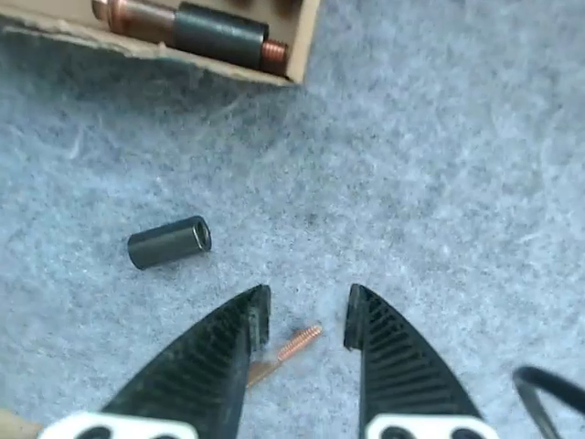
[request] Tell me if pixel (317, 60) is farther away than pixel (252, 249). Yes or no?
[reply] No.
[request] Tell me if pixel (27, 186) is farther away than pixel (44, 411). Yes or no?
[reply] No.
[request] At what distance from the camera does the loose bolt at (297, 343) appear (centimetres)? Just the number.
[reply] 20.7
[request] I'm checking: pixel (526, 310) further than 40 cm from the camera? Yes or no?
[reply] No.
